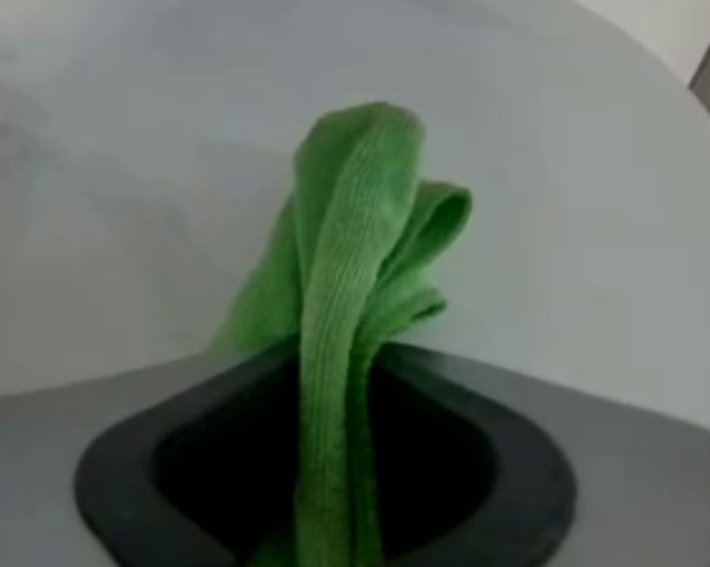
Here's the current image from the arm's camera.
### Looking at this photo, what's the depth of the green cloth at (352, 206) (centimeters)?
Approx. 9.7cm.

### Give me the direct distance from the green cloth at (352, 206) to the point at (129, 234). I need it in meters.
Approx. 0.120m.

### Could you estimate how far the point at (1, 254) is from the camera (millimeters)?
Approx. 157mm.

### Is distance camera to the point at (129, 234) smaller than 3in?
Nope.

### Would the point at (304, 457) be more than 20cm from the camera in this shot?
Nope.

